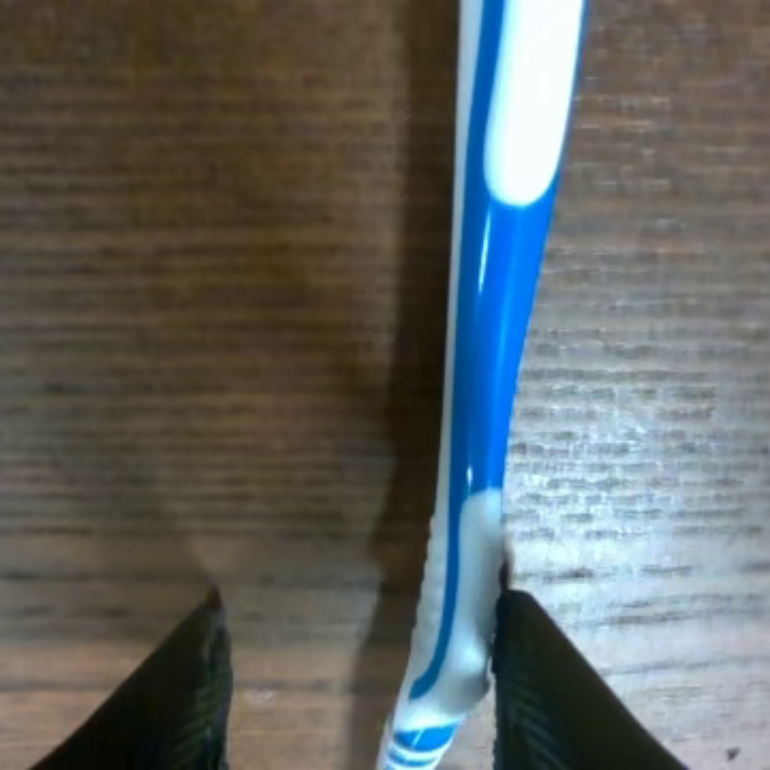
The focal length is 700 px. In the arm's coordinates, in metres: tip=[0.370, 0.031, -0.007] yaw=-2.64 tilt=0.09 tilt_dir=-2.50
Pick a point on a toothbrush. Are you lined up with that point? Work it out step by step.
Toothbrush: at (520, 33)
Where the gripper would land: (332, 620)
Error right in the image: about 0.015 m
Error up in the image: about 0.074 m
Image right, in the arm's axes = (cos(yaw), sin(yaw)) = (cos(-2.64), sin(-2.64)) = (-0.877, -0.481)
Image up, in the arm's axes = (-sin(yaw), cos(yaw)) = (0.481, -0.877)
Move = error right * image right + error up * image up = 0.015 * (-0.877, -0.481) + 0.074 * (0.481, -0.877) = (0.022, -0.072) m
Target = tip + move = (0.370, 0.031) + (0.022, -0.072) = (0.392, -0.041) m
Length of the move = sqrt(0.022^2 + (-0.072)^2) = 0.075 m
Lined up (within 0.02 m)? 0.075 >= 0.02, so no
